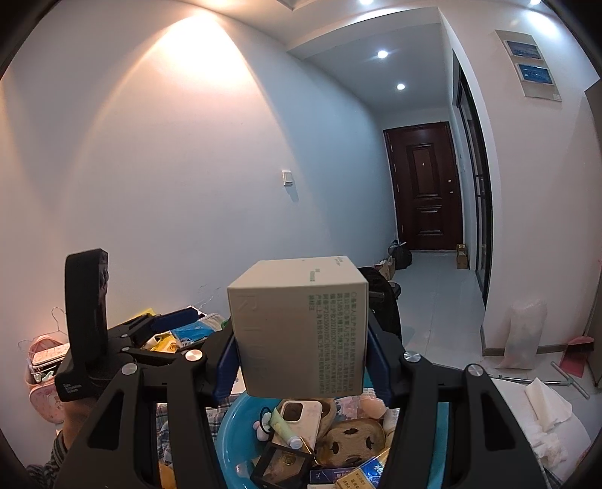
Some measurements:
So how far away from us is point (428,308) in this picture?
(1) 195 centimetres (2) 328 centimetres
1
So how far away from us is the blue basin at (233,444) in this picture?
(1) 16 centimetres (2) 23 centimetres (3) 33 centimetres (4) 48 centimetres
2
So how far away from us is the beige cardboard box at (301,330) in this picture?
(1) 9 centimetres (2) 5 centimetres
1
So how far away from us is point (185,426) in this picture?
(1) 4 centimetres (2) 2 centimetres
1
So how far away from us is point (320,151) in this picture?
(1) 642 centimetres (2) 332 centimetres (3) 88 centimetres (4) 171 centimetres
4
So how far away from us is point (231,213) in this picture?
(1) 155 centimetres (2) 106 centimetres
2
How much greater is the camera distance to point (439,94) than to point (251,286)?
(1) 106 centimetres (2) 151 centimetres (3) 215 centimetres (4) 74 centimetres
3
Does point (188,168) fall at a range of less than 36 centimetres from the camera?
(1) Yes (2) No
2
